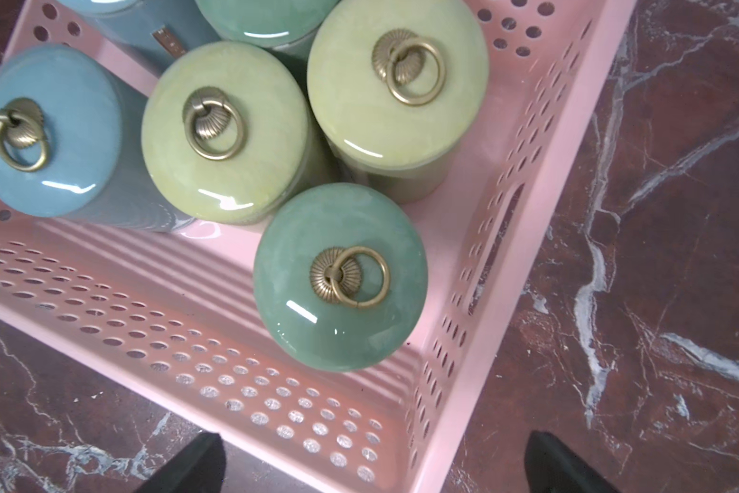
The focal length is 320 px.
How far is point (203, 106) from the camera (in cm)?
13.3
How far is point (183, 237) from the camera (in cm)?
24.1
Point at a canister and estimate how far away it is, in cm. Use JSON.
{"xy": [397, 63], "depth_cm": 13.0}
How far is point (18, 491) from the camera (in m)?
0.250
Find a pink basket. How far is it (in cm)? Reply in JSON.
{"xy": [141, 302], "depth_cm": 22.4}
